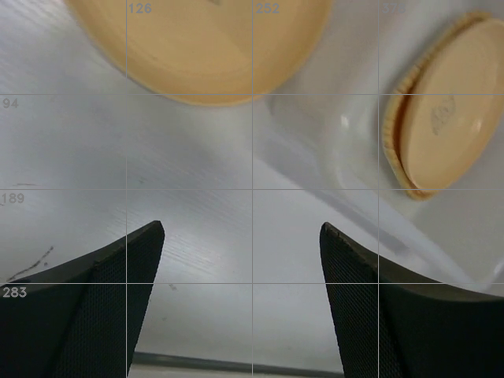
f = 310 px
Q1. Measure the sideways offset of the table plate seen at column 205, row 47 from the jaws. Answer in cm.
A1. Left by 3.1 cm.

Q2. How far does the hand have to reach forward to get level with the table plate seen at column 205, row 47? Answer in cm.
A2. Approx. 15.4 cm.

